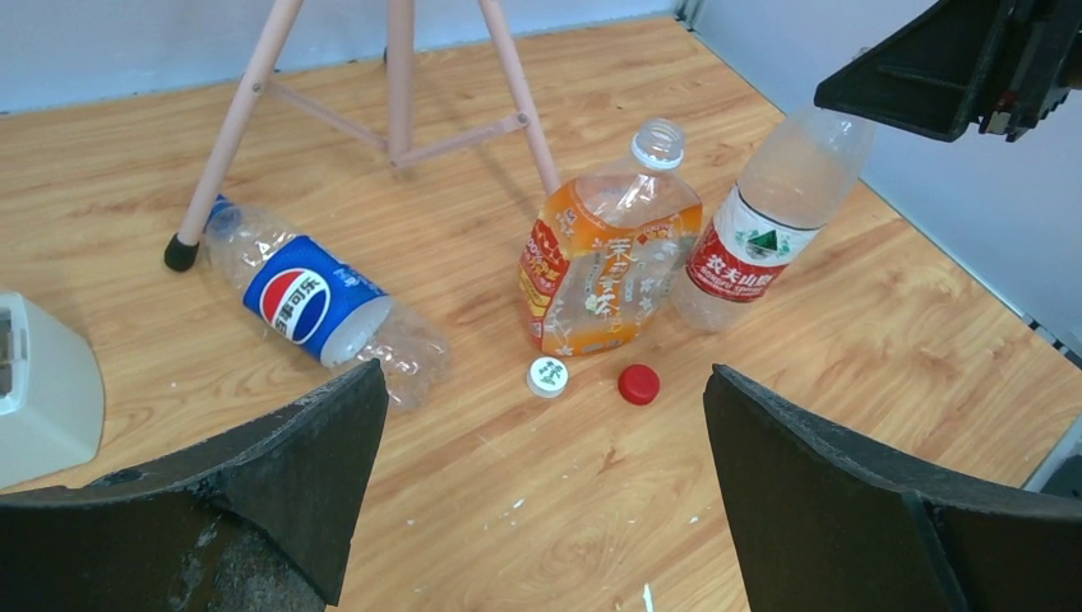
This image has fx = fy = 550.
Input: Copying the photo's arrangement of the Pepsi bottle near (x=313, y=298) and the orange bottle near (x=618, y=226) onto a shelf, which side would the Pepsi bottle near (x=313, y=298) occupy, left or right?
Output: Left
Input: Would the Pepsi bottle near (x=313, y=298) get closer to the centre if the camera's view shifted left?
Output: Yes
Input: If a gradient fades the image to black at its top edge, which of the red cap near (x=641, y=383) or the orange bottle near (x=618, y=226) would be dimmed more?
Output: The orange bottle
